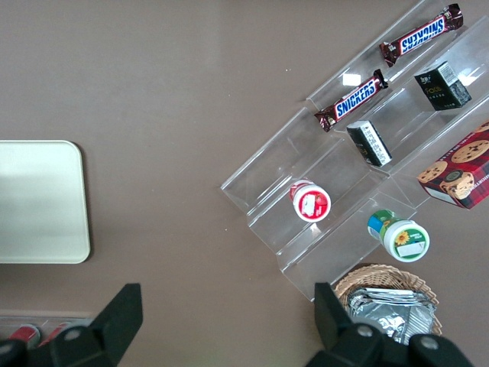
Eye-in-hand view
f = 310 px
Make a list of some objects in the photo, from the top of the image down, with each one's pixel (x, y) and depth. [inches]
- chocolate bar: [329, 116]; 20.4 in
- clear plastic organizer: [416, 134]; 22.9 in
- chocolate bar: [366, 138]; 16.9 in
- white red bottle: [310, 201]; 16.2 in
- white green bottle: [405, 240]; 14.7 in
- wicker basket: [388, 277]; 24.3 in

